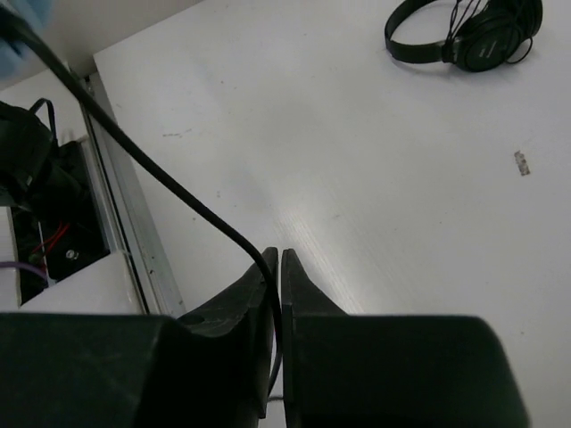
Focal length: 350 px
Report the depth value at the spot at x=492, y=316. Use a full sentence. Judging by eye, the spot at x=492, y=316 is 30.6 centimeters from the camera.
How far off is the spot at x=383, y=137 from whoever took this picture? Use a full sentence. The spot at x=383, y=137 has a depth from the camera of 41.3 centimeters.
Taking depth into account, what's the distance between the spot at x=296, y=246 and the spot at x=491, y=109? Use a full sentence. The actual distance between the spot at x=296, y=246 and the spot at x=491, y=109 is close to 28.0 centimeters.
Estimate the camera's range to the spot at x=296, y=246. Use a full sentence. In camera coordinates, the spot at x=296, y=246 has a depth of 36.7 centimeters.
